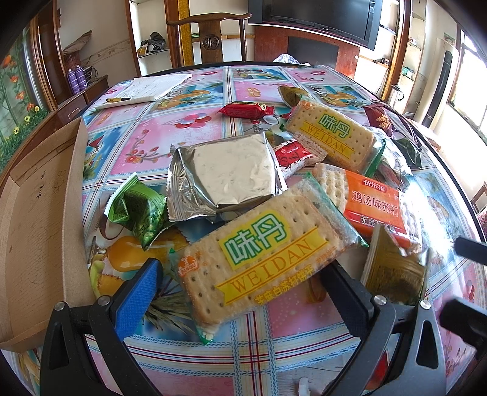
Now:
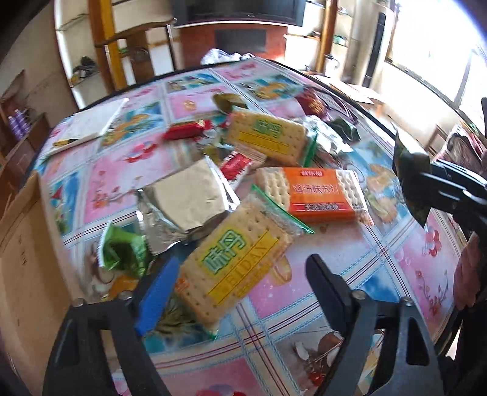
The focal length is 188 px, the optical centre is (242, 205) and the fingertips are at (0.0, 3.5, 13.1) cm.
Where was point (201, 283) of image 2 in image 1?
[214, 270]
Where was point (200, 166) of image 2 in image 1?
[253, 140]
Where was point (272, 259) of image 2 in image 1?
[313, 265]
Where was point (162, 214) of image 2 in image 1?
[194, 180]
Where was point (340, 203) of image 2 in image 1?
[397, 227]
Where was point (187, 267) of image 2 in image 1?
[204, 246]
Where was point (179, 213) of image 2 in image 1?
[215, 184]
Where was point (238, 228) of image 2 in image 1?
[281, 215]
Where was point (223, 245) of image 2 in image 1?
[257, 231]
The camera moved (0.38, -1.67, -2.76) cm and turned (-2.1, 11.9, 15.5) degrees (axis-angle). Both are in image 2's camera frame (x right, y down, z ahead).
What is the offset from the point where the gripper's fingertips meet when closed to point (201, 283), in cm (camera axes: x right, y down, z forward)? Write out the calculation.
In image 1: (214, 270)
Lens distortion: small
Without the rotation = (214, 270) rotated by (2.1, -11.9, -15.5) degrees = (192, 276)
Shift in x = 192 − 201 = -9 px, too small to triangulate
Depth ≈ 11.5 cm
Right of the camera ≈ -2.7 cm
Down from the camera ≈ 5.2 cm
Offset = (right, down, depth) − fingertips = (-2.7, 5.2, 11.5) − (0.0, 3.5, 13.1) = (-2.7, 1.7, -1.6) cm
Is that point where the fingertips would close? maybe
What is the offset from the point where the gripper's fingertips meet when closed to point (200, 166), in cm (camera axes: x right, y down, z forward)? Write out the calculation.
In image 1: (253, 140)
Lens distortion: small
Without the rotation = (253, 140) rotated by (2.1, -11.9, -15.5) degrees = (195, 136)
Shift in y = 136 − 166 = -30 px
Pixels from centre = 136 − 205 = -69 px
Depth = (focal length × move down − pixels from centre × move ahead) / shift = (188 × (-1.67) − (-69) × (-2.76)) / (-30) = (-313.96 − 190.44) / (-30) = -504.4 / (-30) = 16.8 cm
Right of the camera ≈ -3.9 cm
Down from the camera ≈ -3.6 cm
Offset = (right, down, depth) − fingertips = (-3.9, -3.6, 16.8) − (0.0, 3.5, 13.1) = (-3.9, -7.1, 3.7) cm
Is that point where the fingertips would close? no
